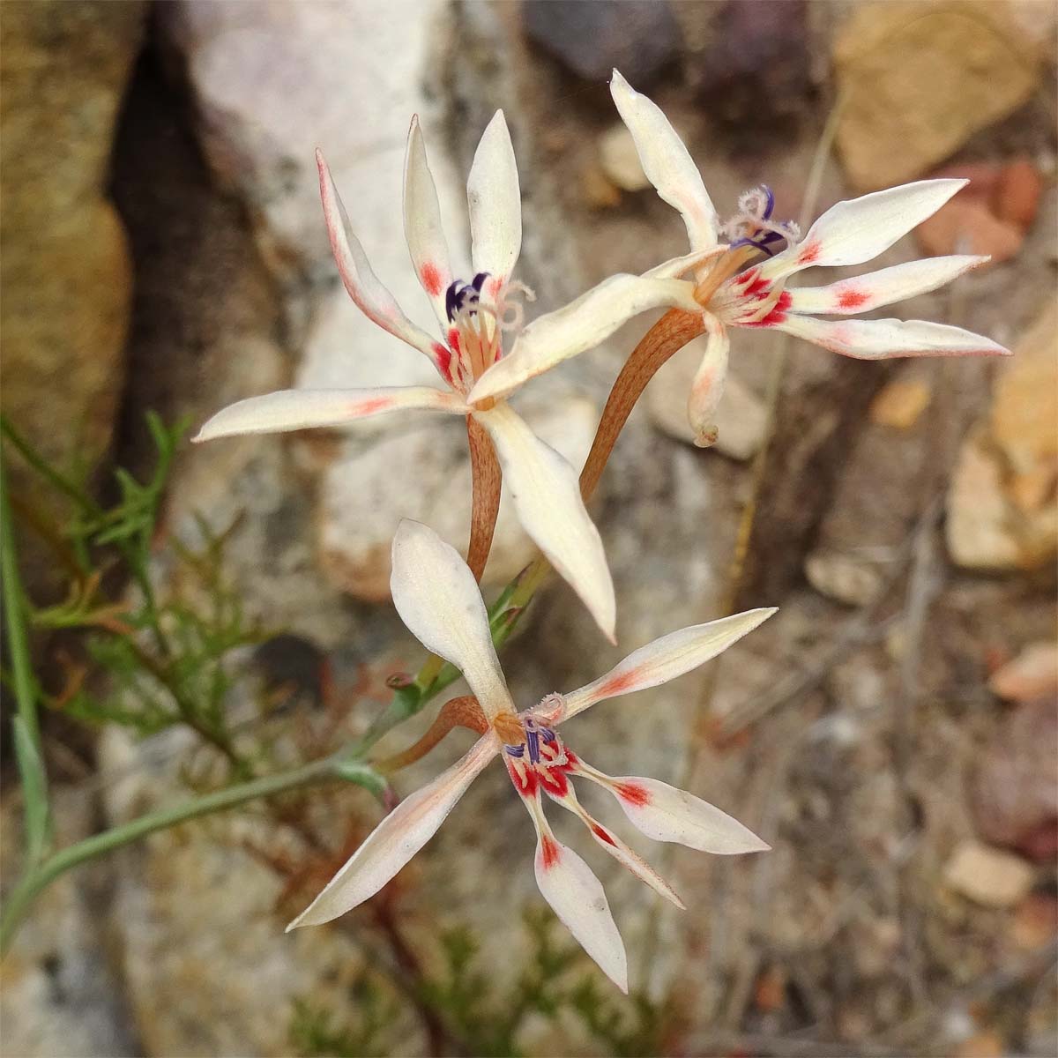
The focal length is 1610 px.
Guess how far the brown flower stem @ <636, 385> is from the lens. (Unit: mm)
136
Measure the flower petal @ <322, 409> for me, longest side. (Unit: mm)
20
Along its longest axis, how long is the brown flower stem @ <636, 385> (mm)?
18
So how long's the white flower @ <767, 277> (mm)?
40
